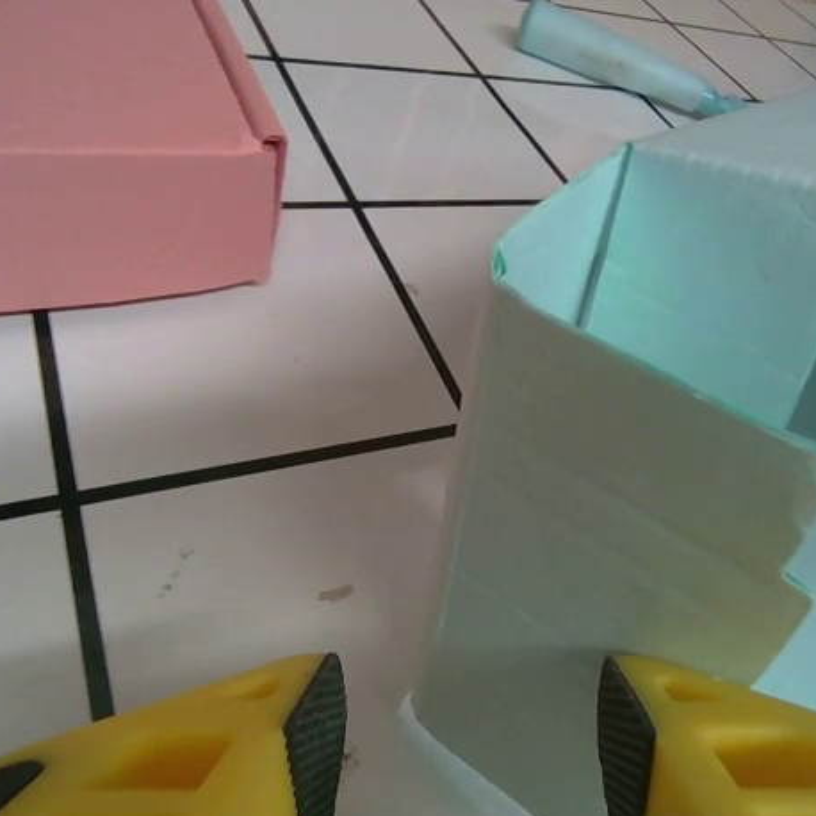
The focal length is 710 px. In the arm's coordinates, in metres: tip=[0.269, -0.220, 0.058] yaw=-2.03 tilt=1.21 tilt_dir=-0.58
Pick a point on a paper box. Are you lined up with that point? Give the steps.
Paper box: pixel (717, 298)
Spot straight below the gripper: (386, 793)
Offset right in the picture ~ 0.026 m
Offset up in the picture ~ 0.046 m
Picture right, in the arm's axes = (cos(yaw), sin(yaw)) = (cos(-2.03), sin(-2.03)) = (-0.443, -0.896)
Picture up, in the arm's axes = (-sin(yaw), cos(yaw)) = (0.896, -0.443)
Move = offset right * picture right + offset up * picture up = 0.026 * (-0.443, -0.896) + 0.046 * (0.896, -0.443) = (0.030, -0.044) m
Goal = tip + move = (0.269, -0.220) + (0.030, -0.044) = (0.299, -0.264) m
Length of the move = sqrt(0.030**2 + (-0.044)**2) = 0.053 m
Lined up (within 0.02 m)? 0.053 >= 0.02, so no
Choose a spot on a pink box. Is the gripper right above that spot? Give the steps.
Pink box: pixel (91, 150)
Spot straight below the gripper: (386, 793)
Offset right in the picture ~ -0.085 m
Offset up in the picture ~ 0.111 m
Picture right, in the arm's axes = (cos(yaw), sin(yaw)) = (cos(-2.03), sin(-2.03)) = (-0.443, -0.896)
Picture up, in the arm's axes = (-sin(yaw), cos(yaw)) = (0.896, -0.443)
Move = offset right * picture right + offset up * picture up = -0.085 * (-0.443, -0.896) + 0.111 * (0.896, -0.443) = (0.137, 0.027) m
Goal = tip + move = (0.269, -0.220) + (0.137, 0.027) = (0.406, -0.193) m
Length of the move = sqrt(0.137**2 + 0.027**2) = 0.140 m
Lined up (within 0.02 m)? 0.140 >= 0.02, so no
